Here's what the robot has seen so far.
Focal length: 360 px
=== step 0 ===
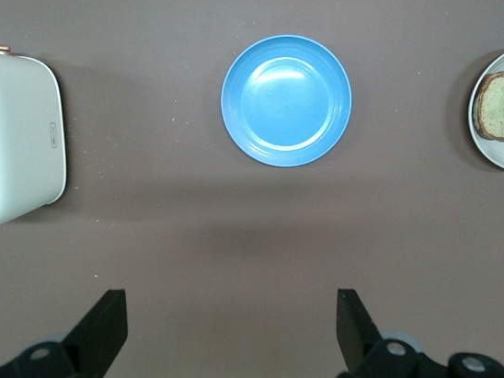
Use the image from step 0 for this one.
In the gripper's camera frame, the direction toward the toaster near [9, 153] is up.
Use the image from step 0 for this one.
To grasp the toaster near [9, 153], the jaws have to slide left.
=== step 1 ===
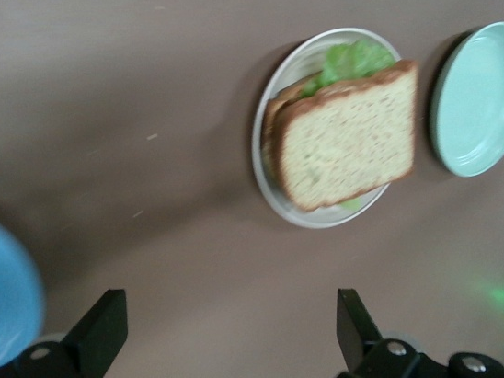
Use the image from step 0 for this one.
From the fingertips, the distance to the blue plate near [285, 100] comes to 431 mm.
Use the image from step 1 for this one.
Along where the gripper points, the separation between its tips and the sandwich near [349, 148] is 183 mm.
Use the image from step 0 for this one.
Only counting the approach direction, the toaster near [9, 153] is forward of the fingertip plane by 279 mm.
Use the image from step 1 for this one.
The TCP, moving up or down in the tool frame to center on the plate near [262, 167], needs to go 41 mm up.
